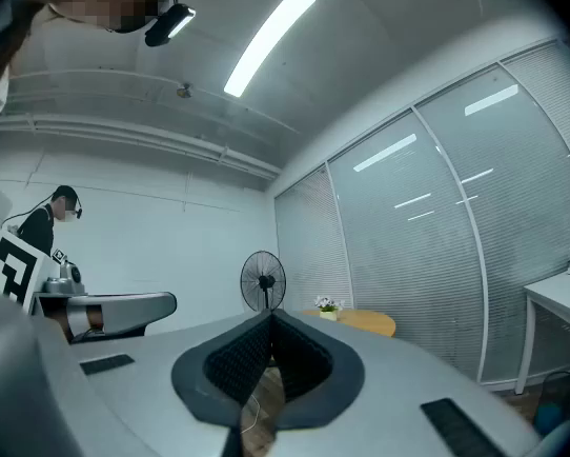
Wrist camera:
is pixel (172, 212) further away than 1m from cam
yes
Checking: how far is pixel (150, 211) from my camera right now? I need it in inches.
around 65.2in
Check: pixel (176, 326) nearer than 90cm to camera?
no
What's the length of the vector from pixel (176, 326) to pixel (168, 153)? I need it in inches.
around 97.7in
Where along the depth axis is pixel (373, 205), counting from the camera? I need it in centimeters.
around 139.1cm
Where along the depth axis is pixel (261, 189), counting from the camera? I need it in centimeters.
around 282.1cm
